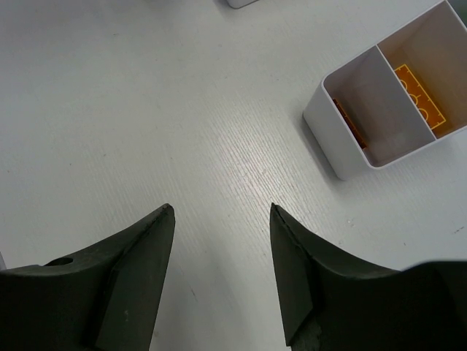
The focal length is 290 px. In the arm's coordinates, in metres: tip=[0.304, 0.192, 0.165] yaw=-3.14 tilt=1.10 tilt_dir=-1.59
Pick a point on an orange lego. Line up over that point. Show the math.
Orange lego: at (428, 110)
Spot straight below the gripper: (222, 226)
Error right in the image ≈ 0.184 m
Error up in the image ≈ 0.102 m
Image right, in the arm's axes = (cos(yaw), sin(yaw)) = (cos(-3.14), sin(-3.14)) = (-1.000, -0.002)
Image up, in the arm's axes = (-sin(yaw), cos(yaw)) = (0.002, -1.000)
Move = error right × image right + error up × image up = 0.184 × (-1.000, -0.002) + 0.102 × (0.002, -1.000) = (-0.184, -0.102) m
Goal = tip + move = (0.304, 0.192) + (-0.184, -0.102) = (0.120, 0.090) m
Length of the move = √((-0.184)² + (-0.102)²) = 0.210 m
Already lined up (within 0.02 m)? 0.210 ≥ 0.02, so no
